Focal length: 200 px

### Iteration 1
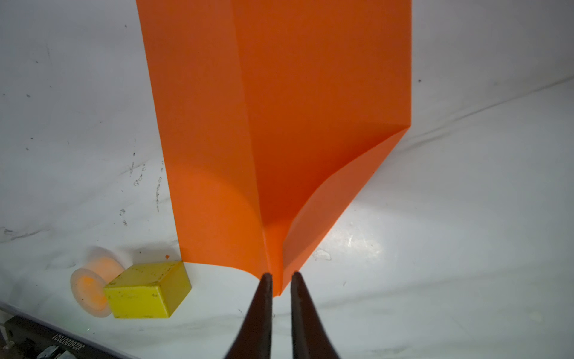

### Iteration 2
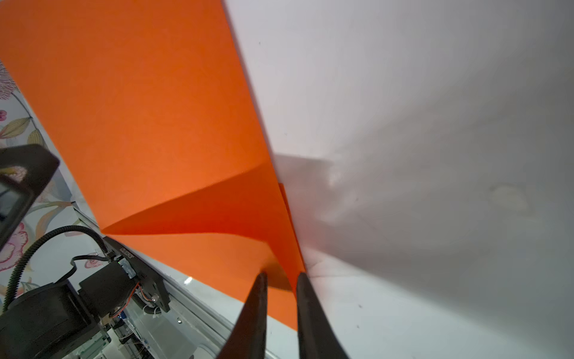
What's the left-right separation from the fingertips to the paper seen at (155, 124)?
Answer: 6.2 cm left to line up with the paper seen at (155, 124).
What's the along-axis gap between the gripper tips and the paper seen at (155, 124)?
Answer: 4.1 cm in the pointing direction.
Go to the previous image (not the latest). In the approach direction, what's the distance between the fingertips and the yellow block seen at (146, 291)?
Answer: Around 3.9 cm forward.
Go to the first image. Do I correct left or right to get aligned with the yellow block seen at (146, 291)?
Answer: Left, no doubt.
